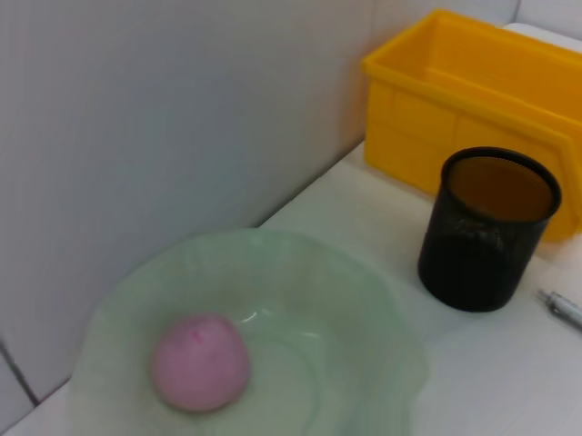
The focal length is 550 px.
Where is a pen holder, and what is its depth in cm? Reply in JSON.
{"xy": [486, 236], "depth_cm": 38.6}
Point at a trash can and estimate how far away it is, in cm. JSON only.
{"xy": [472, 118], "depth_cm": 45.5}
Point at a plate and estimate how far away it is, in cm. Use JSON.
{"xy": [345, 301], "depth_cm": 40.1}
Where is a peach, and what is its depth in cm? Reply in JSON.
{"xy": [199, 362], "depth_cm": 35.2}
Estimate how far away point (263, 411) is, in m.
0.378
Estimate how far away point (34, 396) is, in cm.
38.1
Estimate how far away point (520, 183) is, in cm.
42.6
